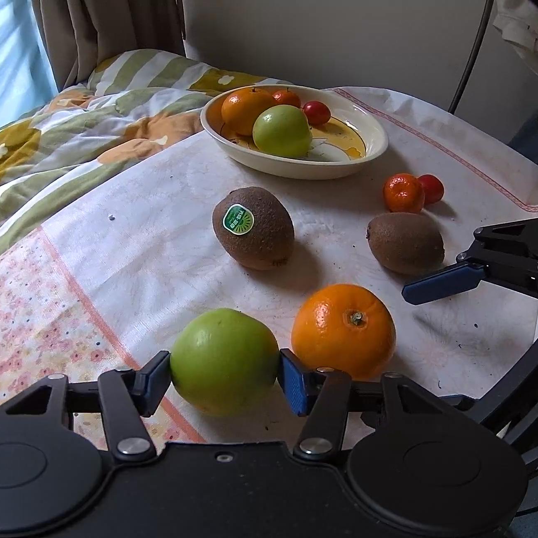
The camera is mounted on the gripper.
Ignore everything else; how wide is the green apple?

The green apple: about 0.047 meters.

How wide is the stickered kiwi, so I know how far to open the claw?

That'd be about 0.059 meters.

The white cloth is how far from the camera?

Close to 0.226 meters.

Judging from the image, how far is the white cloth at (155,248) from the stickered kiwi at (253,232)?

I get 0.079 meters.

